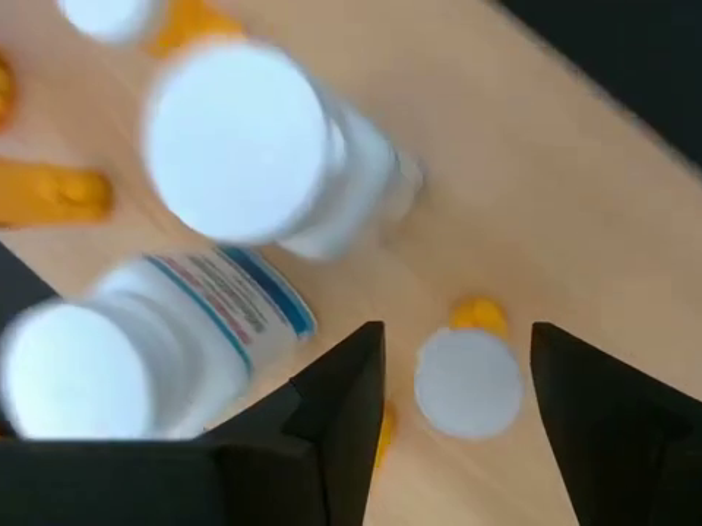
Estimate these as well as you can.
Moving a pointer leftward across the image, is the white cap at <467, 382> reached after the white bottle at <126, 364>?
A: yes B: no
B
Sliding the white bottle at <126, 364> straight sideways in the image until it meets the white cap at <467, 382>, which direction would it travel: right or left?
A: right B: left
A
